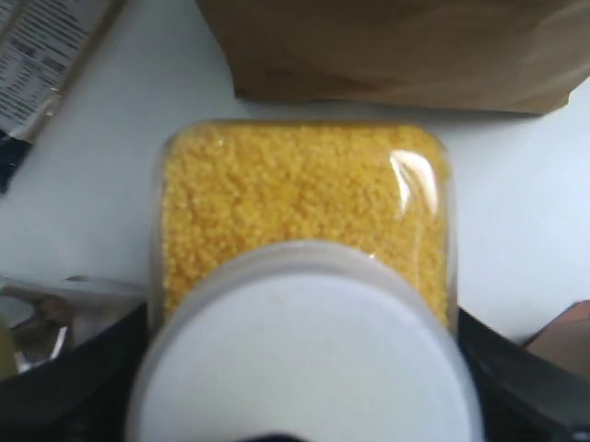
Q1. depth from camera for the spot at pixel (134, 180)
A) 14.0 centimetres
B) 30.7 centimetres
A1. B

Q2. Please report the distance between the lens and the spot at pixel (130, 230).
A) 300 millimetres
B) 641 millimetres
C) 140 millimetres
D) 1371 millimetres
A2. A

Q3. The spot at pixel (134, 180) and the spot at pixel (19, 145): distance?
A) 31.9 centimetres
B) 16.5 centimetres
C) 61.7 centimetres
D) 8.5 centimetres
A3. D

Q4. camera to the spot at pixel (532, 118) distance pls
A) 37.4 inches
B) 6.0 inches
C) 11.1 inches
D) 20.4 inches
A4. C

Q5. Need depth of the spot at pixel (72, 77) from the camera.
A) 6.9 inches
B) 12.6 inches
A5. B

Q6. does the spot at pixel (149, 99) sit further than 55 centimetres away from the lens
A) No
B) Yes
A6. A

